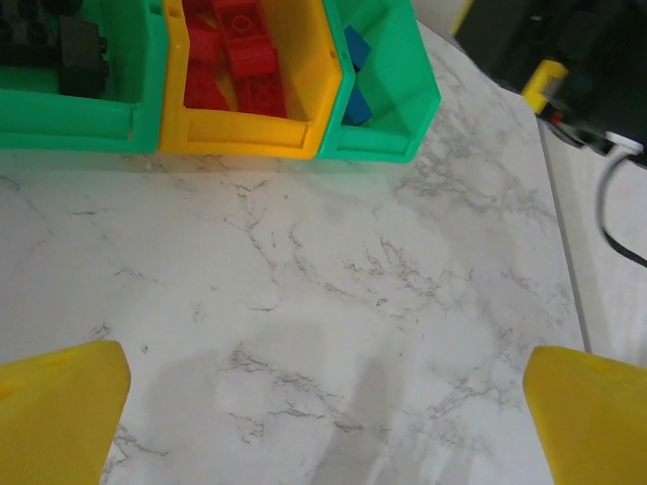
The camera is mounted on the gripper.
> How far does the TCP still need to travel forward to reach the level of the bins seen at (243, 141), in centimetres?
Roughly 19.8 centimetres
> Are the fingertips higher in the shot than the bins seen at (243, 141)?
No
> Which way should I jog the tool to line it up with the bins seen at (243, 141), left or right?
Left
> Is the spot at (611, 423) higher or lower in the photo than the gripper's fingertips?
Lower
